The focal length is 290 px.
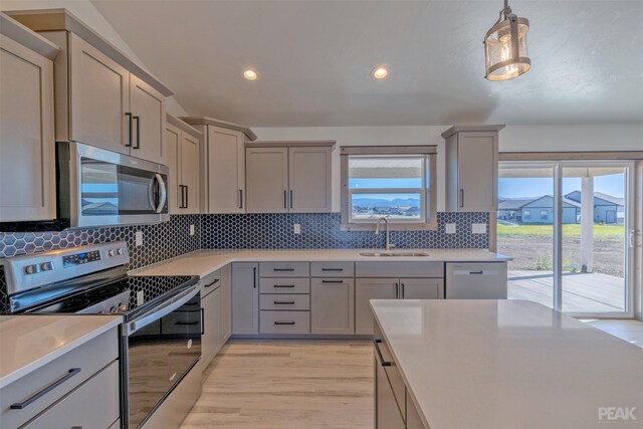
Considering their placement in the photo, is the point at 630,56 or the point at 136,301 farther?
the point at 630,56

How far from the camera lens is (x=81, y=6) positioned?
6.67 feet

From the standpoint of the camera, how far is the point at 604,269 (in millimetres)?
3551

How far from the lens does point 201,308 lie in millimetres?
2217

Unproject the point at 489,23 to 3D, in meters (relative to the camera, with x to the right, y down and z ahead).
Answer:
(1.28, -1.45, 2.21)

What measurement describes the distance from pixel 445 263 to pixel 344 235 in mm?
1184

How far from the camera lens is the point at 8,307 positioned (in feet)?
4.30

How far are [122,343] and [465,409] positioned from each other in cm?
142

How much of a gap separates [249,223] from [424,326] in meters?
2.73

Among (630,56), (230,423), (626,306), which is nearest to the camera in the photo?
(230,423)

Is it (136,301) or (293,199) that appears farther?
(293,199)

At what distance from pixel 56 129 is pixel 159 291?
982 millimetres

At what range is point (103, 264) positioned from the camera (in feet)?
6.07

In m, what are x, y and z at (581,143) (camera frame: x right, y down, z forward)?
(3.06, -0.84, 3.41)

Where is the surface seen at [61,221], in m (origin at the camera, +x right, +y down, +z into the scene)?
(-1.23, 0.03, 1.37)

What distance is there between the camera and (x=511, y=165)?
3.54 m

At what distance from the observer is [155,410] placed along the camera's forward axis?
5.00 feet

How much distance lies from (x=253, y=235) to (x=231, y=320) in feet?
3.38

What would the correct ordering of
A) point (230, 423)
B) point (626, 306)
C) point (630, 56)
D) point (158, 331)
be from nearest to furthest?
1. point (158, 331)
2. point (230, 423)
3. point (630, 56)
4. point (626, 306)

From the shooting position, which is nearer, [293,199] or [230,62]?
[230,62]

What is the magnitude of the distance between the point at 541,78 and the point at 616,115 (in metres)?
1.33

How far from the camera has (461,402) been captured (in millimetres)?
698

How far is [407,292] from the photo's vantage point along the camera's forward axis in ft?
9.57
